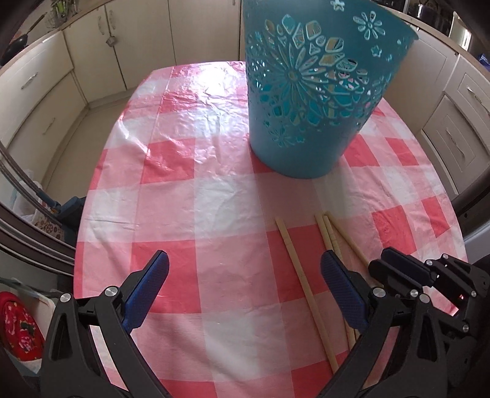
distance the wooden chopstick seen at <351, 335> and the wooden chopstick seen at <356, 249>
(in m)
0.074 m

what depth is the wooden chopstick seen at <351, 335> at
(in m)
0.100 m

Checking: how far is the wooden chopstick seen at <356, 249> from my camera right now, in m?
0.138 m

